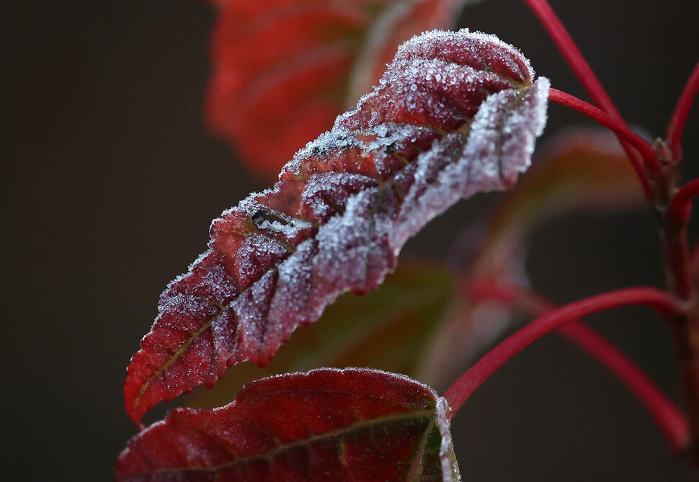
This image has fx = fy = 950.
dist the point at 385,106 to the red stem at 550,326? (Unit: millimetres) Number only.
32
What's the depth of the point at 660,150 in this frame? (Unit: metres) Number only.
0.109
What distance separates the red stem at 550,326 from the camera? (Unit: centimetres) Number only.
10.9
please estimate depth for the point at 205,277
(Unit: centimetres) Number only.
9.5
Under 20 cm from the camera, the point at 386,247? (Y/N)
Y
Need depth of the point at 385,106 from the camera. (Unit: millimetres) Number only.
97
